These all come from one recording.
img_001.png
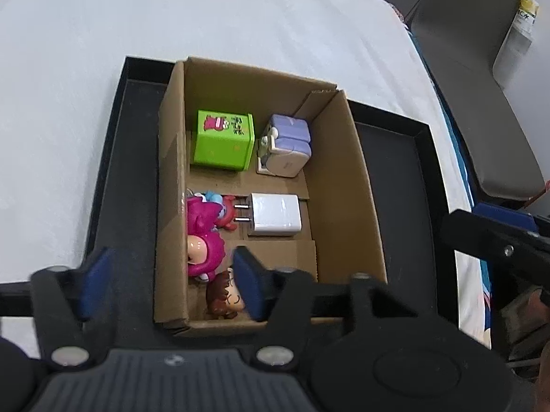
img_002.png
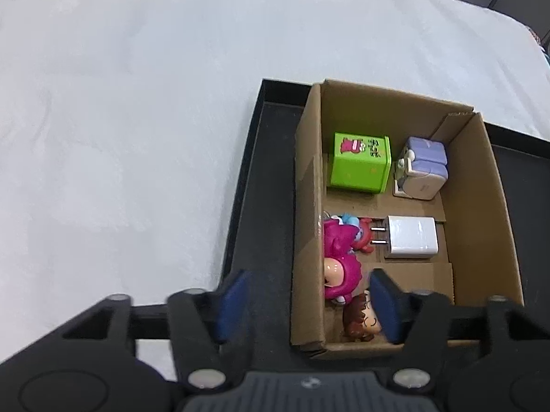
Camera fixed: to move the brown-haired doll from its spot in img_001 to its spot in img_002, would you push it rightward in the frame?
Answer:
Yes
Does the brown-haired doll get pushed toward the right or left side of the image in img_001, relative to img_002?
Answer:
Left
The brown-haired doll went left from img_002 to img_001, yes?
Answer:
Yes
